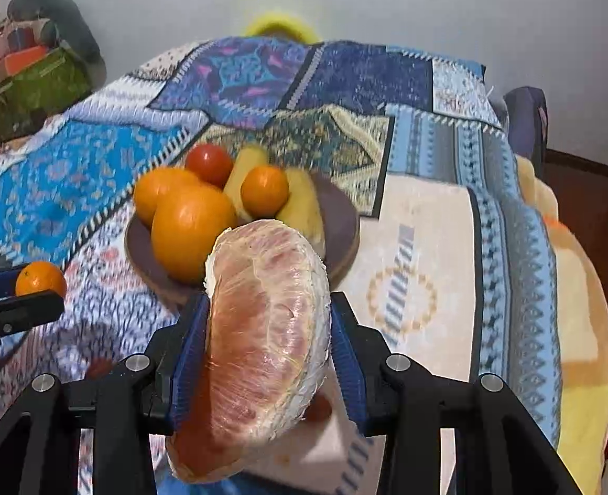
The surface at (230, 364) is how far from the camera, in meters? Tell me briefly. In this image, the depth of the surface at (230, 364) is roughly 0.096 m.
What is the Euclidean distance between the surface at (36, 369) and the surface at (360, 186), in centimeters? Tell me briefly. Between the surface at (36, 369) and the surface at (360, 186), the distance is 33.4 cm.
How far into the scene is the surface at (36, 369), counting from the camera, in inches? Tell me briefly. The z-distance from the camera to the surface at (36, 369) is 6.9 in.
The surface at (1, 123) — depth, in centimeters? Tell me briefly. Measured from the camera, the surface at (1, 123) is 92.9 cm away.
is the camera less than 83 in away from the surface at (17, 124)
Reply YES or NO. YES.
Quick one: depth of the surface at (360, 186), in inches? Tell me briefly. The camera is separated from the surface at (360, 186) by 12.3 in.
